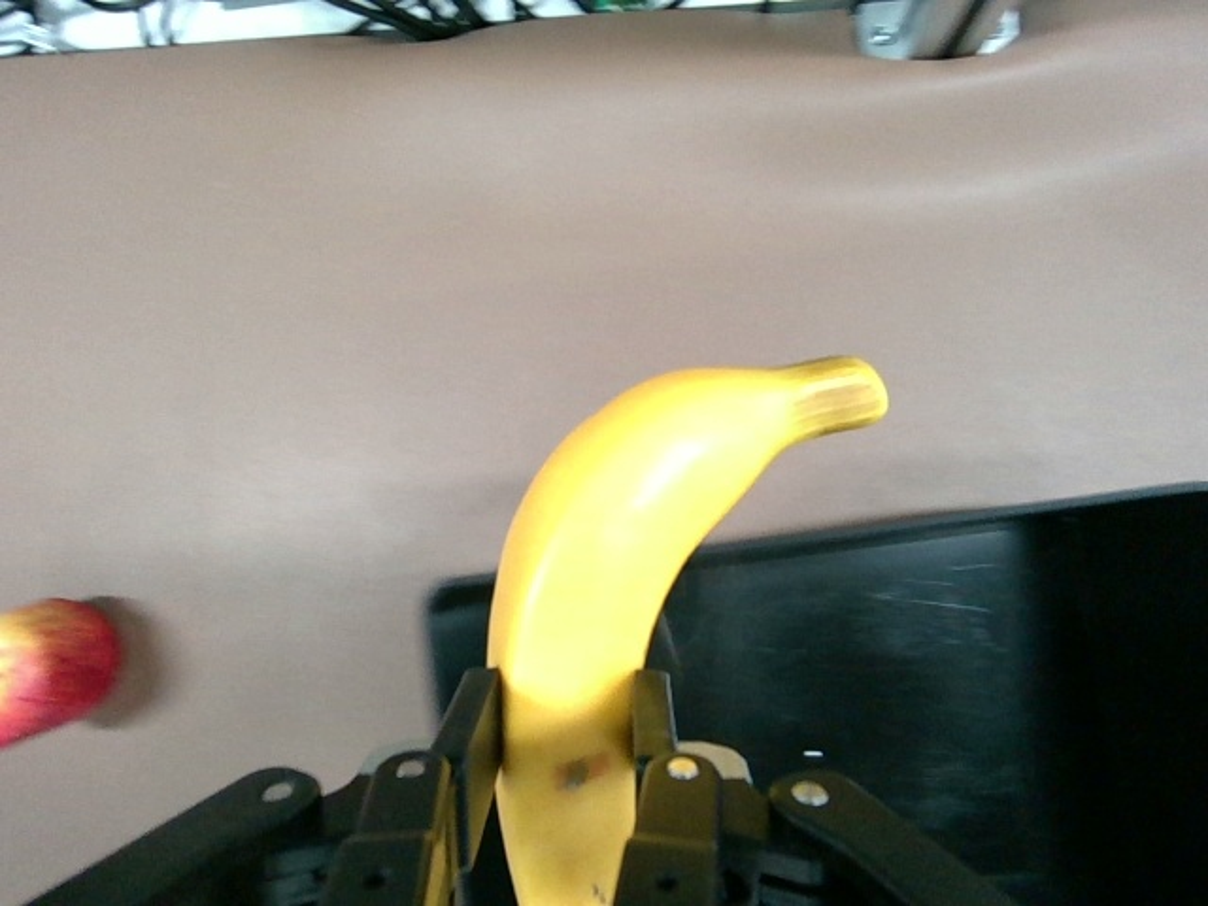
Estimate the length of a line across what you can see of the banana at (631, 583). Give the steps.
Actual size ≈ 11.3 cm
Edges: (501, 817), (752, 368)
Apparent size = √((752 - 501)² + (817 - 368)²) = 514 px
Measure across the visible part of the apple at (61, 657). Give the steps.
Actual size ≈ 6.4 cm
Edges: (61, 599), (61, 723)
Apparent size = 723 - 599 = 124 px
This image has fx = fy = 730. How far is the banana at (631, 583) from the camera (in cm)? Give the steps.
Distance = focal length × actual size / apparent size = 730 × 11.3 / 514 = 16.0 cm
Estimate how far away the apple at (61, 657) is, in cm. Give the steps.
Distance = focal length × actual size / apparent size = 730 × 6.4 / 124 = 37.7 cm
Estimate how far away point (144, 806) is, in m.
0.40
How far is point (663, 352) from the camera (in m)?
0.40
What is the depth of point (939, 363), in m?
0.39
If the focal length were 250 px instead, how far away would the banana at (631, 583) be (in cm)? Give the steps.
Distance = focal length × actual size / apparent size = 250 × 11.3 / 514 = 5.5 cm
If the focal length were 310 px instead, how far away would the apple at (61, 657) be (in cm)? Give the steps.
Distance = focal length × actual size / apparent size = 310 × 6.4 / 124 = 16.0 cm
